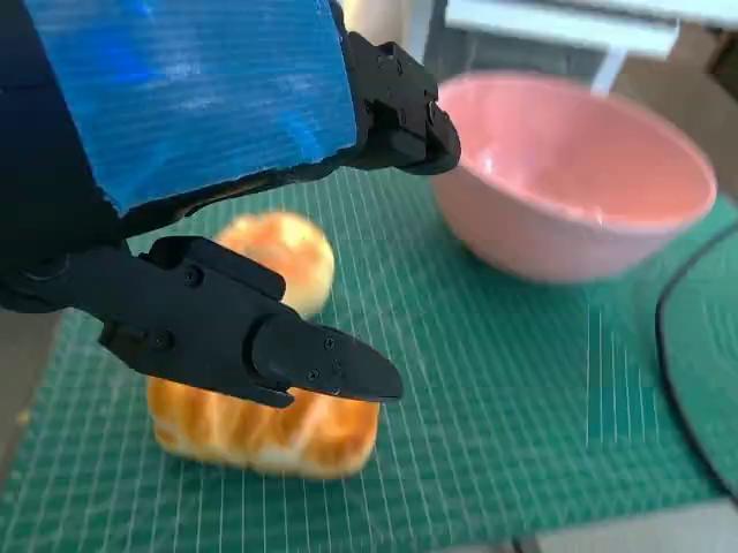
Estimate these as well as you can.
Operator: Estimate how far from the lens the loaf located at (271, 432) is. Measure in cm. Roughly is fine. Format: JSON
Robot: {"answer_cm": 19}
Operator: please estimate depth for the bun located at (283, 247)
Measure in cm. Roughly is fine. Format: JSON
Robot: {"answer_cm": 27}
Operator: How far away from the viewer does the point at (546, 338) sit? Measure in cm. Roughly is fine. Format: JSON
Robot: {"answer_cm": 30}
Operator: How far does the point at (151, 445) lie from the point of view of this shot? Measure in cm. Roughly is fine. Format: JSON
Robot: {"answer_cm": 22}
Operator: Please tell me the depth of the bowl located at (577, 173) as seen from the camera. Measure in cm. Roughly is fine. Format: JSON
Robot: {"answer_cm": 38}
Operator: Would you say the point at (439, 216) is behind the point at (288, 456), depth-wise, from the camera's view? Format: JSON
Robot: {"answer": true}
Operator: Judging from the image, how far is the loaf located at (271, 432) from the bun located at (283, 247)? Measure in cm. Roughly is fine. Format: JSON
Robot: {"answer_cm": 11}
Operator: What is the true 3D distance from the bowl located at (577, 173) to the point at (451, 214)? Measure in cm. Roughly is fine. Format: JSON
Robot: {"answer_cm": 14}
